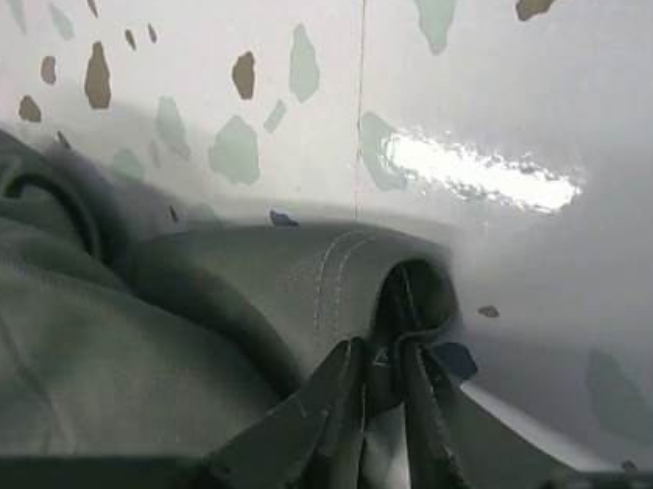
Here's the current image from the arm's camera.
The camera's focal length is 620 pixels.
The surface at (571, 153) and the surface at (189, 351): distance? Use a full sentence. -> Measured point to point, the surface at (571, 153) and the surface at (189, 351) are 0.106 m apart.
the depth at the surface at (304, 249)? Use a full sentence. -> The distance between the lens and the surface at (304, 249) is 0.161 m.
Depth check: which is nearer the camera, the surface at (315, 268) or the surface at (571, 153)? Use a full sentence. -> Comparing how far the surface at (315, 268) and the surface at (571, 153) are from the camera, the nearer is the surface at (571, 153).
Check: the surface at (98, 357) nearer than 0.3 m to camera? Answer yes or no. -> yes
